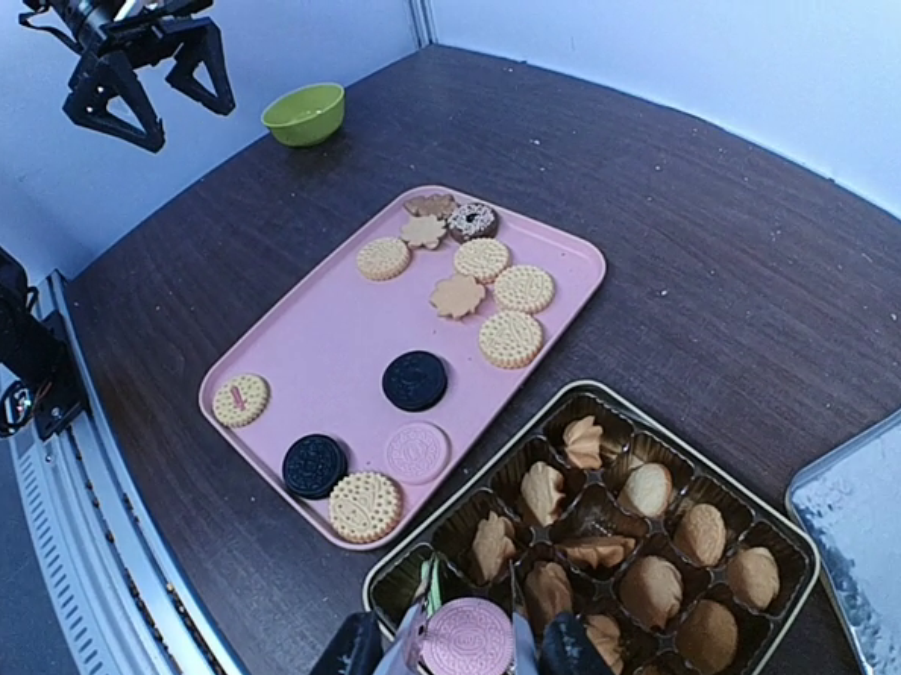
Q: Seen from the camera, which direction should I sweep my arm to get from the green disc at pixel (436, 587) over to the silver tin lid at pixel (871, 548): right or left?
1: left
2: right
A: 2
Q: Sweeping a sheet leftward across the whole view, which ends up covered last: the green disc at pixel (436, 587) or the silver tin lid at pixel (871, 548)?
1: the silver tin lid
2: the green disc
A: 2
